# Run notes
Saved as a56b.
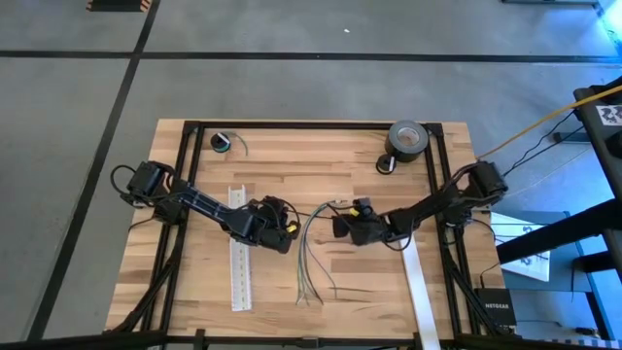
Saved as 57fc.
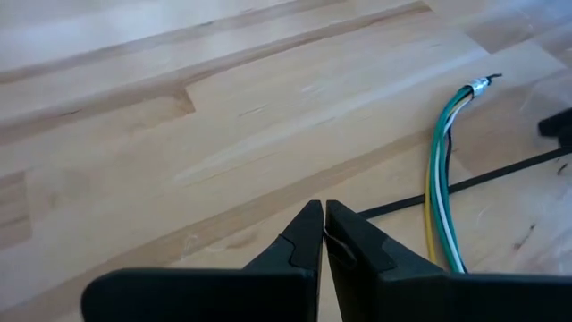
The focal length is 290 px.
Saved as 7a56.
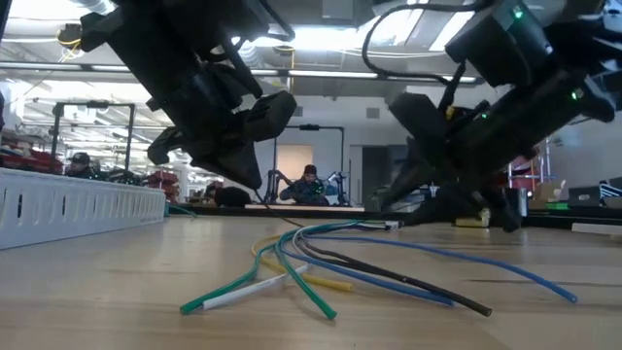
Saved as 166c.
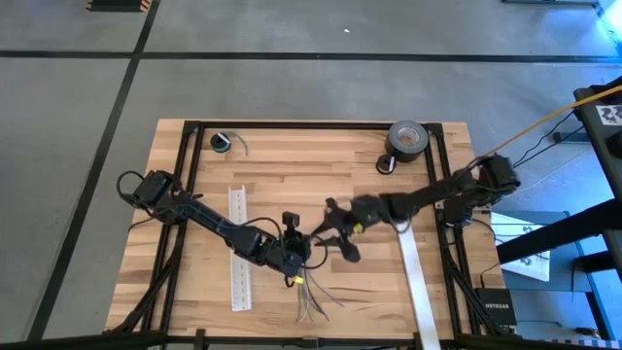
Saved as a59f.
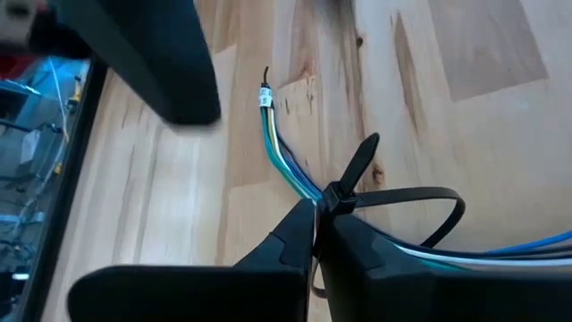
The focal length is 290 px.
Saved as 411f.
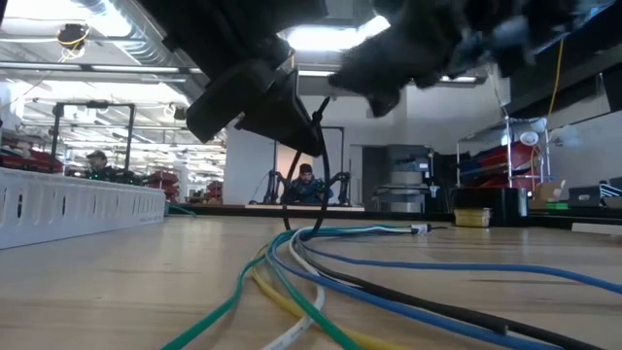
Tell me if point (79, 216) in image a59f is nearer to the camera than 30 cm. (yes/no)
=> no
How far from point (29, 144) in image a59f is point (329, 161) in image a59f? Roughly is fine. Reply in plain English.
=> The distance from point (329, 161) in image a59f to point (29, 144) in image a59f is 390 cm.
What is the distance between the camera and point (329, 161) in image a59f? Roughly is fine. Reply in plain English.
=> The image puts point (329, 161) in image a59f at a depth of 21 cm.
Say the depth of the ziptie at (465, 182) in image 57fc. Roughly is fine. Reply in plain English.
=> The estimated depth of the ziptie at (465, 182) in image 57fc from the camera is 18 cm.
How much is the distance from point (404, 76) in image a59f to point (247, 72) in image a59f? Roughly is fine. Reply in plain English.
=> A string stretched from point (404, 76) in image a59f to point (247, 72) in image a59f would measure 15 cm.
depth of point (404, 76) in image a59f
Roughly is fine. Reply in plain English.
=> The depth of point (404, 76) in image a59f is 19 cm.
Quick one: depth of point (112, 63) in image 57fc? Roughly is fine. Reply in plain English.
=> Point (112, 63) in image 57fc lies at roughly 21 cm from the camera.
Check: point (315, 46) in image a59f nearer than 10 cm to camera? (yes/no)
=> no
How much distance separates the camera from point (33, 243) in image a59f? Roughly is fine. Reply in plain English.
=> The range from the camera to point (33, 243) in image a59f is 234 cm.
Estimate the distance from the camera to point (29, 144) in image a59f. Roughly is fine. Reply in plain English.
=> Looking through the camera, point (29, 144) in image a59f is about 299 cm away.
